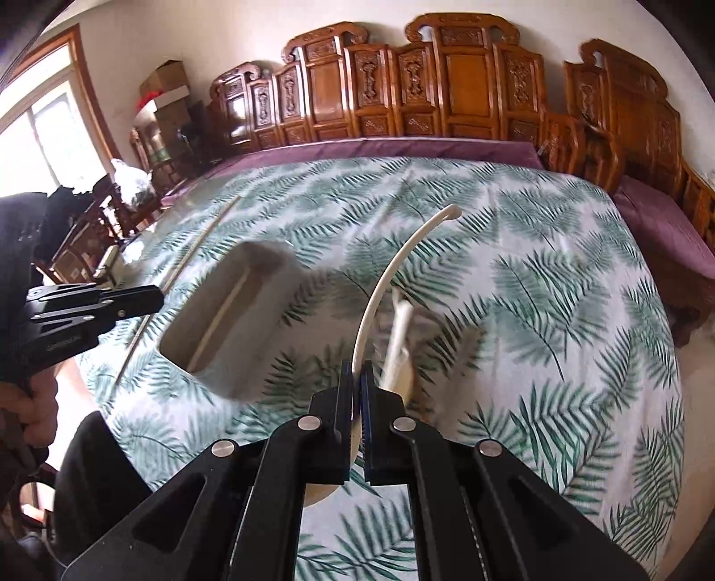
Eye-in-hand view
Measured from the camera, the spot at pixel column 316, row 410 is 9.0 cm away.
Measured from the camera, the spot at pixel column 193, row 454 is 23.0 cm away.
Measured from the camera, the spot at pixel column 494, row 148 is 86.9 cm away.
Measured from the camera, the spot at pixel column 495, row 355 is 25.1 cm away.
